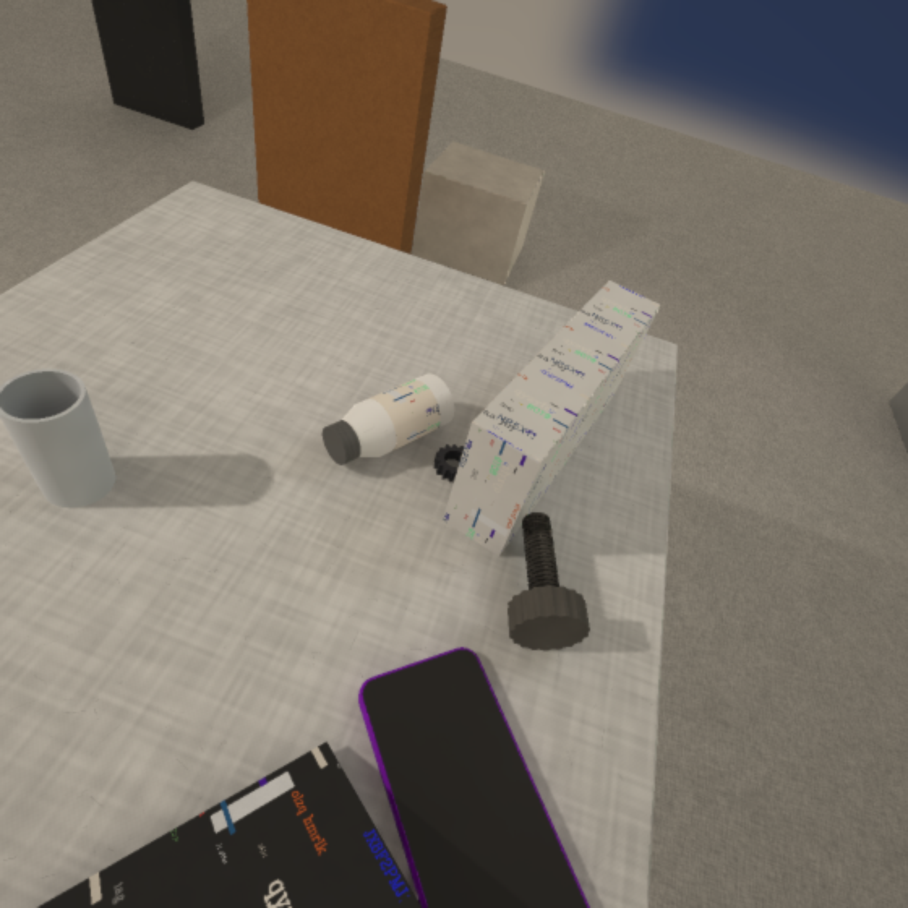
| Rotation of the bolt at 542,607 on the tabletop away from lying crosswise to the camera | 90° |
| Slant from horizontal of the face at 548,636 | 90° |
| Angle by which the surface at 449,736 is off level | 0° |
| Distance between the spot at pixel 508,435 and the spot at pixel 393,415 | 11.2 cm |
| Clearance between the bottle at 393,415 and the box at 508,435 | 4.3 cm |
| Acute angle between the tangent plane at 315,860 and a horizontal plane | 27° |
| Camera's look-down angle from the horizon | 47° |
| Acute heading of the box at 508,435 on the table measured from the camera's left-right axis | 58° |
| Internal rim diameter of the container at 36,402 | 3.9 cm |
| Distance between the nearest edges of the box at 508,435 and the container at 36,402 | 22.0 cm |
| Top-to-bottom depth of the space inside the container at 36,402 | 7.3 cm |
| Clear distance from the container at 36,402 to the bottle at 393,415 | 13.6 cm |
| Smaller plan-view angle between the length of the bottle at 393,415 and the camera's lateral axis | 41° |
